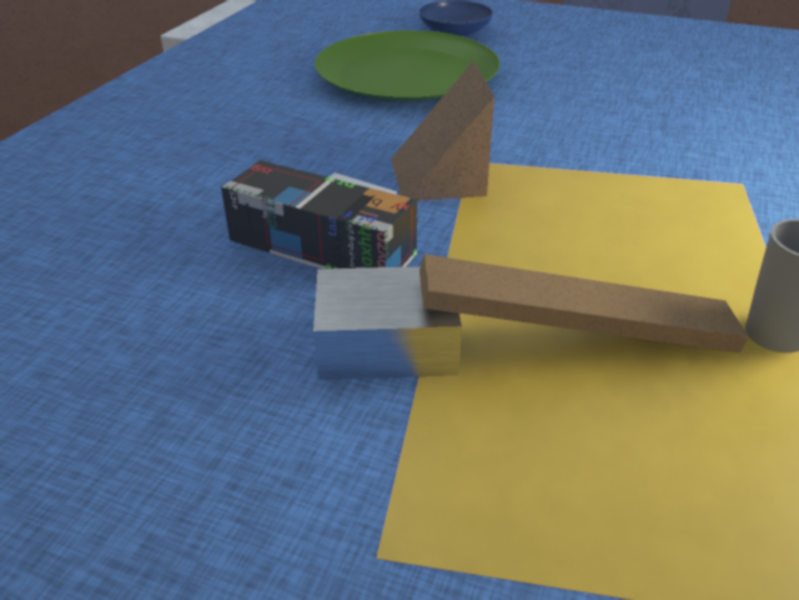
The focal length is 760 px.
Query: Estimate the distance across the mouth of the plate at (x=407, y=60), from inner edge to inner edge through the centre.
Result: 9.4 inches.
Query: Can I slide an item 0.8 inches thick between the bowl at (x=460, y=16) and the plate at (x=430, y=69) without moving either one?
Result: No.
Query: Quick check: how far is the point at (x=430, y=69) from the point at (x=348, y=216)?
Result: 18.5 inches.
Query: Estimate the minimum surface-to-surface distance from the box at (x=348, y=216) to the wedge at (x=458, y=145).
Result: 2.9 inches.
